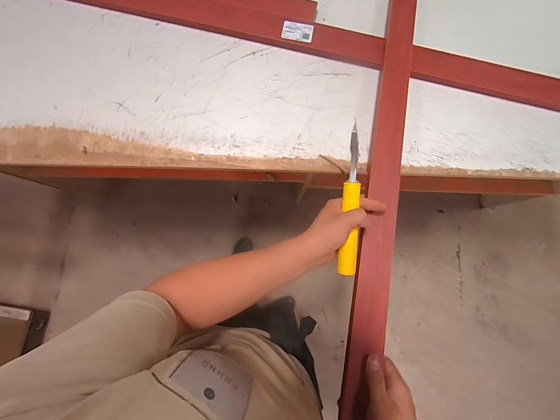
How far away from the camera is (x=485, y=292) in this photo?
127.9 cm

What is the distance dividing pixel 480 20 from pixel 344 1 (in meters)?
0.295

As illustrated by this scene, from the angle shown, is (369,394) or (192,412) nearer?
(192,412)

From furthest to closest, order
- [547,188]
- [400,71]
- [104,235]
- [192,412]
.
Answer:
[104,235], [547,188], [400,71], [192,412]

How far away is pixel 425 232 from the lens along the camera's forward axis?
1.308 metres

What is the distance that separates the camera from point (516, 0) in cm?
54.9

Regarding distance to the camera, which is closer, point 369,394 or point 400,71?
point 369,394

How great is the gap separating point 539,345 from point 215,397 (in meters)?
1.707

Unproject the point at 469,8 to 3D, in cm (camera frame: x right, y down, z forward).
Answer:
(41.5, -44.1, 53.9)

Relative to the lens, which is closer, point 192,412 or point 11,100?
point 192,412

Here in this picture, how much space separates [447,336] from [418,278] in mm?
300

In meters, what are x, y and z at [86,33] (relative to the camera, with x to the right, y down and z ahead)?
(-0.389, -0.354, 0.495)

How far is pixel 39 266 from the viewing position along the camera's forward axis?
1.218 meters

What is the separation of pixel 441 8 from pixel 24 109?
2.901 feet

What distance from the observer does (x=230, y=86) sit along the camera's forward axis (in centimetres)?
48.8

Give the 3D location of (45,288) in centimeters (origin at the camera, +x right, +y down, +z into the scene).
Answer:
(-112.4, 37.8, 118.0)

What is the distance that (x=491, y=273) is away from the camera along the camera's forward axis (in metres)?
1.303

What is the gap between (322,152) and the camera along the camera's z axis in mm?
470

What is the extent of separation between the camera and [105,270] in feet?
4.081

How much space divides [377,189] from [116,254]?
134.5 cm

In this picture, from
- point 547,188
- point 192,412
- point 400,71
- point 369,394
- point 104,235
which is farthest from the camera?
point 104,235

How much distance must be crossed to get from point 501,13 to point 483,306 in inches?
51.29

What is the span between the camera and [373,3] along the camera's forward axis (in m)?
0.527
